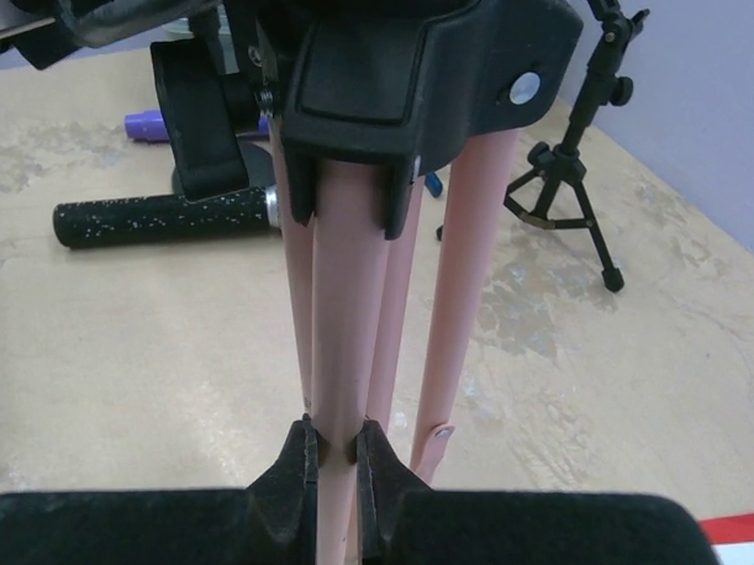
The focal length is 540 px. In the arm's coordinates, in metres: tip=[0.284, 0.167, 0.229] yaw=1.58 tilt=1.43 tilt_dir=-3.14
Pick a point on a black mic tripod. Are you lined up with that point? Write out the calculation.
Black mic tripod: at (558, 165)
Spot straight below the gripper: (339, 434)
Gap right in the picture ≈ 0.193 m
Gap up in the picture ≈ 0.315 m
Picture right, in the arm's axes = (cos(yaw), sin(yaw)) = (cos(1.58), sin(1.58)) = (-0.009, 1.000)
Picture up, in the arm's axes = (-sin(yaw), cos(yaw)) = (-1.000, -0.009)
Move = gap right * picture right + gap up * picture up = 0.193 * (-0.009, 1.000) + 0.315 * (-1.000, -0.009) = (-0.317, 0.190) m
Target = tip + move = (0.284, 0.167) + (-0.317, 0.190) = (-0.033, 0.357) m
Length of the move = sqrt((-0.317)^2 + 0.190^2) = 0.370 m
Lined up (within 0.02 m)? 0.370 >= 0.02, so no
